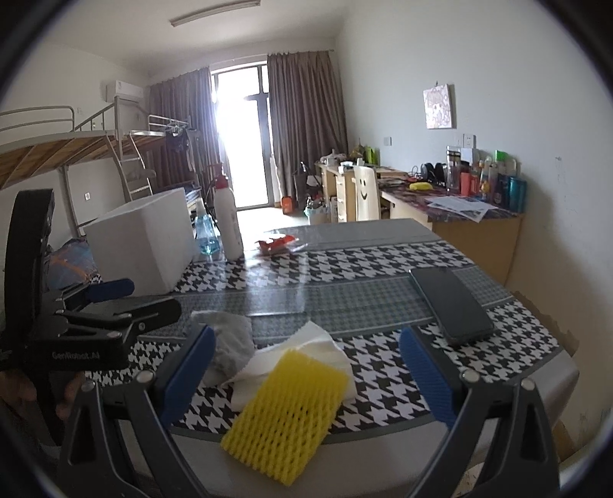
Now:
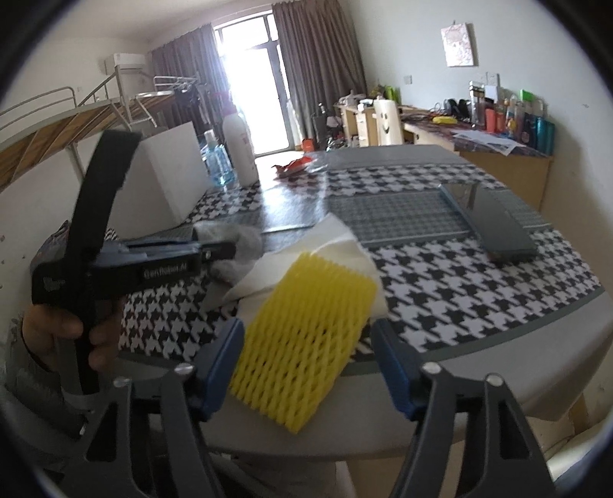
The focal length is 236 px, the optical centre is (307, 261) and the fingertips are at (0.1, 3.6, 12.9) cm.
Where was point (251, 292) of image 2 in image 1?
[245, 377]
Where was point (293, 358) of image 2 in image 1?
[284, 432]
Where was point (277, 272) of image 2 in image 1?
[268, 366]
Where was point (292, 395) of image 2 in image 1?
[285, 459]
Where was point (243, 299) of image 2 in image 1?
[238, 382]
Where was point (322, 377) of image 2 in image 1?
[307, 446]
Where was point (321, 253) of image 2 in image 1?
[303, 349]
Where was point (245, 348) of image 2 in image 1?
[244, 423]
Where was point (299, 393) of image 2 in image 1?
[290, 458]
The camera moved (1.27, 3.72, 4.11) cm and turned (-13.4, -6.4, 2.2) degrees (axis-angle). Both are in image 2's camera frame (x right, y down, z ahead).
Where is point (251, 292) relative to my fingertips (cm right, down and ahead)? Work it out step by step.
In image 1: (245, 377)
Lens distortion: too large to triangulate
Depth ≈ 18.6 cm
Right of the camera = (x - centre x) × depth / focal length = (251 - 307) × 18.6 / 236 = -4.4 cm
Down from the camera = (y - centre y) × depth / focal length = (292 - 261) × 18.6 / 236 = 2.4 cm
From the fingertips = (right, down, depth) - fingertips = (-4.4, 2.4, 18.6) - (0.1, 3.6, 12.9) = (-4.5, -1.2, 5.7) cm
Between the fingers? no
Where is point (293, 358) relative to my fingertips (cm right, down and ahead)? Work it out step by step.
In image 1: (284, 432)
Lens distortion: too large to triangulate
Depth ≈ 13.0 cm
Right of the camera ≈ -0.8 cm
Down from the camera ≈ 5.7 cm
From the fingertips = (right, down, depth) - fingertips = (-0.8, 5.7, 13.0) - (0.1, 3.6, 12.9) = (-0.9, 2.1, 0.1) cm
Between the fingers? no
